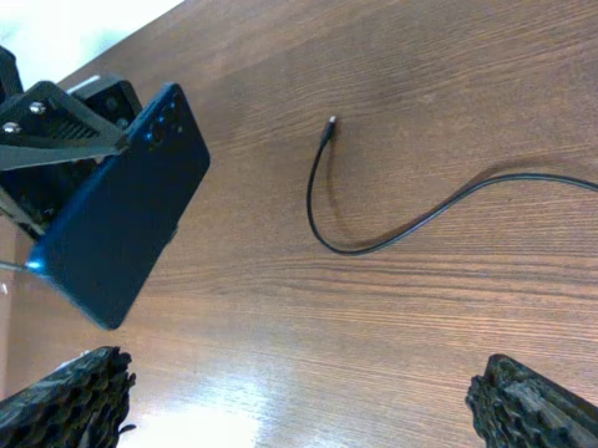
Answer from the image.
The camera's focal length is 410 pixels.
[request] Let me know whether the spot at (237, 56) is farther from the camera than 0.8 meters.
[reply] no
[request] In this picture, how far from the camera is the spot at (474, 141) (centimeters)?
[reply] about 32 centimeters
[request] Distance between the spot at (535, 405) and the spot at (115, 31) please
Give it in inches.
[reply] about 30 inches
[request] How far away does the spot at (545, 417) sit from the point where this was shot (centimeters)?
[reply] about 7 centimeters
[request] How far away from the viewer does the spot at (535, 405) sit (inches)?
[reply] about 3 inches
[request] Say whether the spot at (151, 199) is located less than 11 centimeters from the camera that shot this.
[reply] no
